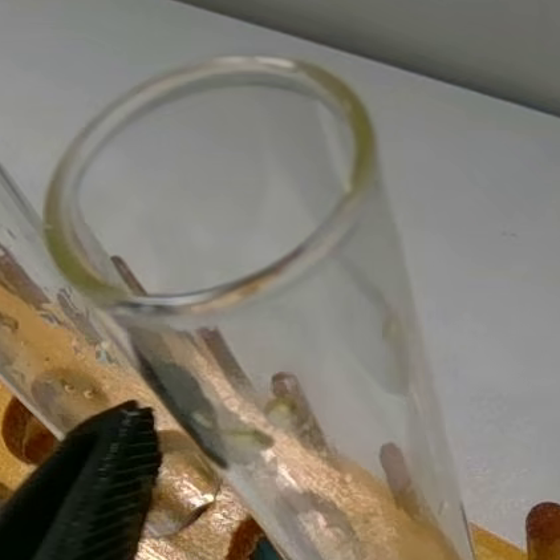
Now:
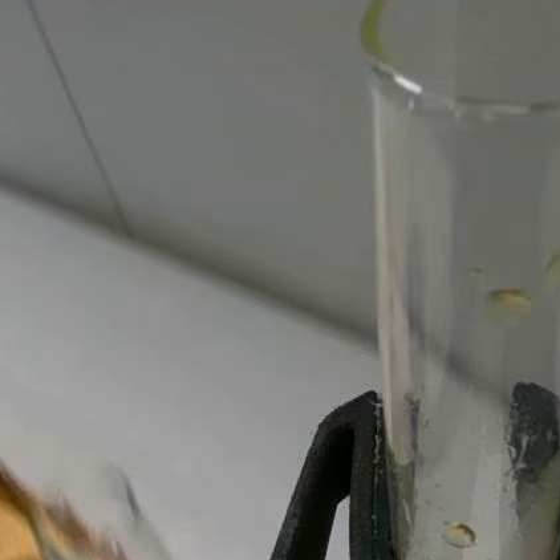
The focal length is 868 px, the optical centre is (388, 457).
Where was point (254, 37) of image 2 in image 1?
out of view
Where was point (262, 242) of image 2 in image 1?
out of view
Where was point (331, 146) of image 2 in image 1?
out of view
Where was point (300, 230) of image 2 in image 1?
out of view
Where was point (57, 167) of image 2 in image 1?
out of view
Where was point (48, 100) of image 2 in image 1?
out of view
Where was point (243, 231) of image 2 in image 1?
out of view
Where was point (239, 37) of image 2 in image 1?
out of view
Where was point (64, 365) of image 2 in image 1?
out of view
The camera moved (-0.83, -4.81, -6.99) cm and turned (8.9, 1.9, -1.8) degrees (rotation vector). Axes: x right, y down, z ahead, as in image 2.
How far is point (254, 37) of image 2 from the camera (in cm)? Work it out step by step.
Match in image 1: out of view, so can't triangulate
Depth ≈ 34.1 cm
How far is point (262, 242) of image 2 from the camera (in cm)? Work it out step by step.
Match in image 1: out of view, so can't triangulate
Depth ≈ 44.2 cm
